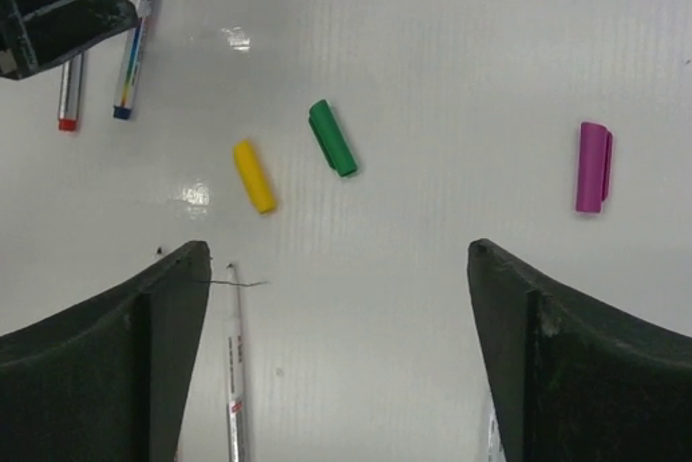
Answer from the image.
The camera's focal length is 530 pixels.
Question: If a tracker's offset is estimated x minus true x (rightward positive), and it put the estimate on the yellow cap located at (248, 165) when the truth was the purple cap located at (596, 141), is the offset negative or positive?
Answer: negative

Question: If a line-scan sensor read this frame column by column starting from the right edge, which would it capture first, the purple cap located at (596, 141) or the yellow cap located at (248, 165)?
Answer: the purple cap

